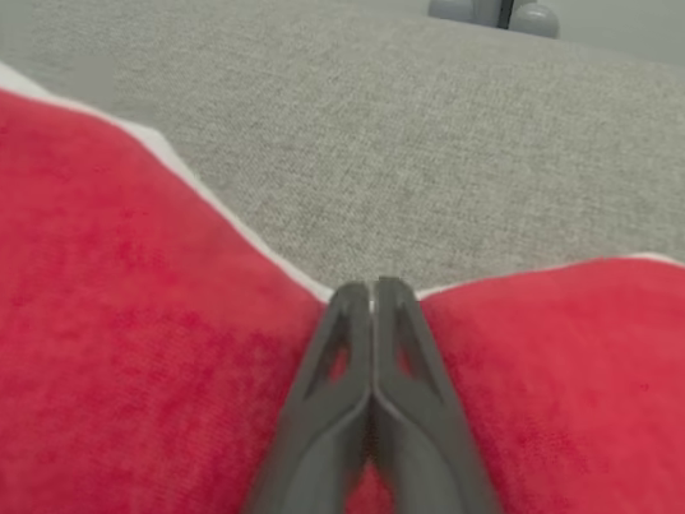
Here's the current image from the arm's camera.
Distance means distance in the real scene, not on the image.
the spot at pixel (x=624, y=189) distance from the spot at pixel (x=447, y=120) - 0.047 metres.
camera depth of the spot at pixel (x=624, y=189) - 0.143 metres.
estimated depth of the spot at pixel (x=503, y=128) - 0.162 metres.
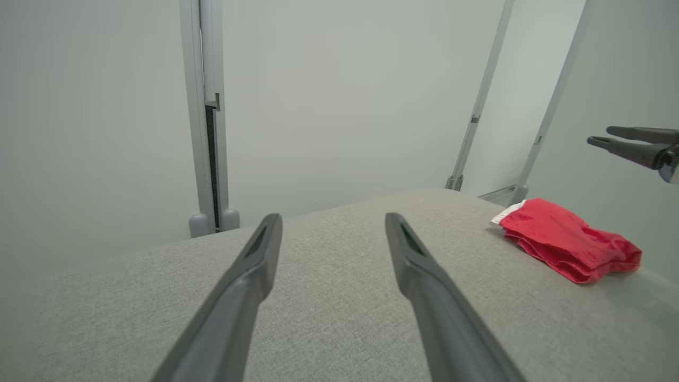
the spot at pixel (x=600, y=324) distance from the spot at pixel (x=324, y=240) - 0.292 metres.
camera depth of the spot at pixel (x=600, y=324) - 0.235 metres.
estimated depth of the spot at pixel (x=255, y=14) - 0.494 metres.
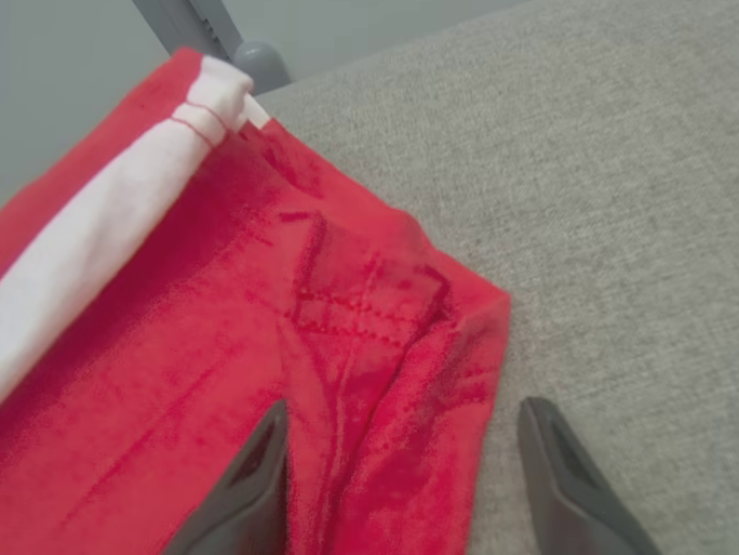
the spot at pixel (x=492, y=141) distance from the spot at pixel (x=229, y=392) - 0.087 metres.
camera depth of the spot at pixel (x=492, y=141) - 0.138 metres.
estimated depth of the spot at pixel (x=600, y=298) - 0.100 metres.
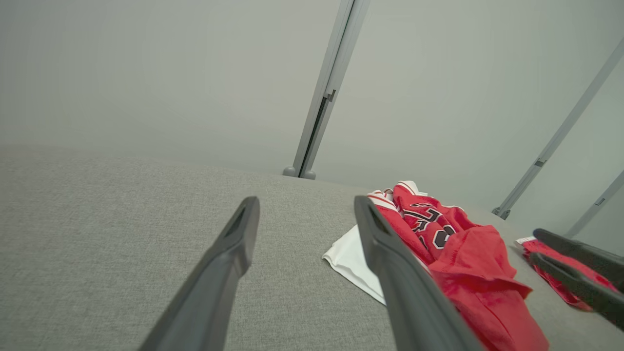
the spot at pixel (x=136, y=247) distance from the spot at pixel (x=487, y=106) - 1.005 metres.
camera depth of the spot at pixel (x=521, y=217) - 1.153 metres.
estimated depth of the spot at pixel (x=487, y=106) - 0.791 metres.
